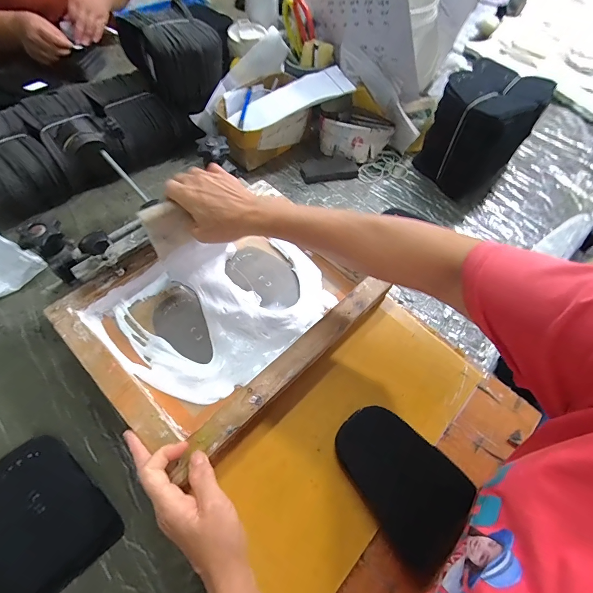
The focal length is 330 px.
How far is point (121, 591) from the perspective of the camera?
334 mm

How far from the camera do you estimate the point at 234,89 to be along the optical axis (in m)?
0.66

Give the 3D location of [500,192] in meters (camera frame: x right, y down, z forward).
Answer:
(0.401, -0.204, 0.647)

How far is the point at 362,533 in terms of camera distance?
33.1cm

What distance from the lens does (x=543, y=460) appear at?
0.21 metres

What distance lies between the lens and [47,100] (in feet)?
1.90

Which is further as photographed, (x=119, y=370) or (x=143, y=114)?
(x=143, y=114)

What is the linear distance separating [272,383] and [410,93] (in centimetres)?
61.0

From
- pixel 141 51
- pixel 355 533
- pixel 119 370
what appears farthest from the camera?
pixel 141 51

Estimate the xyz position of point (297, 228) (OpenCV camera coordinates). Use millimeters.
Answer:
(1, -71, 344)

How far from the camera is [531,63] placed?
34.93 inches

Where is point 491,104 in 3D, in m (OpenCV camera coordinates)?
(0.313, -0.308, 0.528)

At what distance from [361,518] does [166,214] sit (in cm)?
39.3

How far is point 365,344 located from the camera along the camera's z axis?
443mm

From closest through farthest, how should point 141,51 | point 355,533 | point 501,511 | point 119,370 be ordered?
1. point 501,511
2. point 355,533
3. point 119,370
4. point 141,51

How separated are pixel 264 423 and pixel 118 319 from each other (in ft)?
0.76

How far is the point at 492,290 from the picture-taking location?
267 mm

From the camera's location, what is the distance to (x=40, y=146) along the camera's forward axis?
55.6 cm

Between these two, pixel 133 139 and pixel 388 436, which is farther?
pixel 133 139

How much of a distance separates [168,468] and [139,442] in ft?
0.14

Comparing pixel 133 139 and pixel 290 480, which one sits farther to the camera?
pixel 133 139

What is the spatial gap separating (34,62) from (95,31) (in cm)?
15.5

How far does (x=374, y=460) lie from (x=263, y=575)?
0.493 ft
